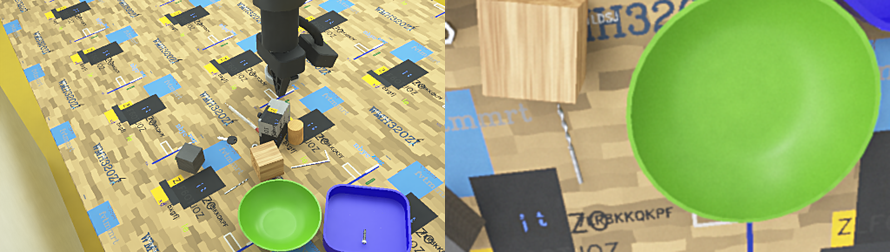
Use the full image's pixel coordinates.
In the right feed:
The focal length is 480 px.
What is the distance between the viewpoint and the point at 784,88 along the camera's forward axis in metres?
0.331

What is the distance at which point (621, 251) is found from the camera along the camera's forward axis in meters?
0.380

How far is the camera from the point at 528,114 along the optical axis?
334mm

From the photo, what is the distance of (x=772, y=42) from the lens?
31.8cm

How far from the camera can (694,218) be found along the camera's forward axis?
14.60 inches

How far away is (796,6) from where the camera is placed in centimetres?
29.0

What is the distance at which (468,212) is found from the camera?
353mm

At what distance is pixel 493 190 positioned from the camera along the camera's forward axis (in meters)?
0.355
